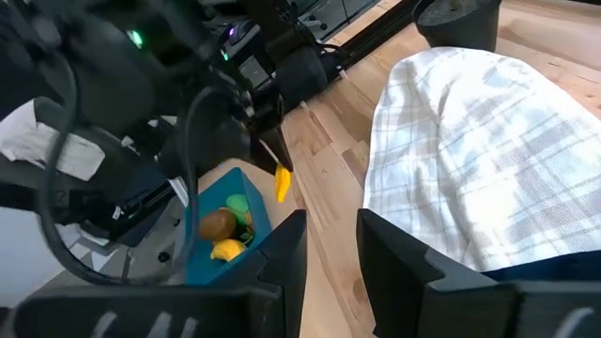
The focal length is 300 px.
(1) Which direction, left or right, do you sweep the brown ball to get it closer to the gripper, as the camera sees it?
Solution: right
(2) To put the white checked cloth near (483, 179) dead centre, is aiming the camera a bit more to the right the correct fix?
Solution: yes
